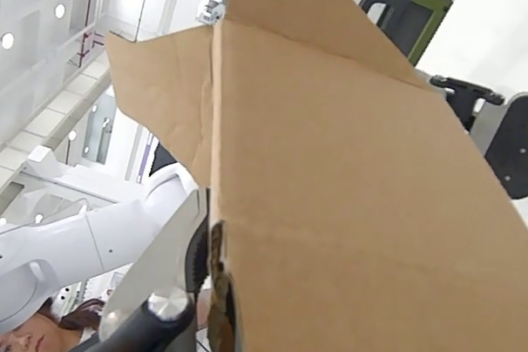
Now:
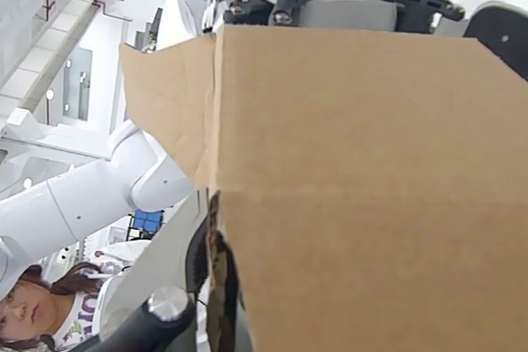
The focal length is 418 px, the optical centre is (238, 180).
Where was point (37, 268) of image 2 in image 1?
[50, 301]
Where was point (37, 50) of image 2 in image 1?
[66, 93]
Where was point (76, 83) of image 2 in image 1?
[99, 127]
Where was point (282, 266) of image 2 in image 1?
moved
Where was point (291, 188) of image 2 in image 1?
moved
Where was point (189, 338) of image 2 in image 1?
on the gripper
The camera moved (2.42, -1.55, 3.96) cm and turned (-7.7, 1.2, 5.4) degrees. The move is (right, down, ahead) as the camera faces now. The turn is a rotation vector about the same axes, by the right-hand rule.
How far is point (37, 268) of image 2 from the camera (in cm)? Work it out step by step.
In image 1: (50, 301)
Lens distortion: small
With the camera's turn undone = (50, 301) rotated by (7.7, -1.2, -5.4) degrees = (55, 260)
Disparity in x = 55 - 37 = 18 px
Pixels from centre = 55 - 238 = -183 px
Depth = (focal length · move right - pixels from centre · move ahead) / disparity = (418 · 2.42 - (-183) · 3.96) / 18 = (1011.56 - (-724.68)) / 18 = 1736.24 / 18 = 96.5 cm
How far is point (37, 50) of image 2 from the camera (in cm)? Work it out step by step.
In image 1: (66, 93)
Lens distortion: small
With the camera's turn undone = (66, 93) rotated by (7.7, -1.2, -5.4) degrees = (39, 49)
Disparity in x = 39 - 37 = 2 px, too small to triangulate
Depth ≈ 618.0 cm
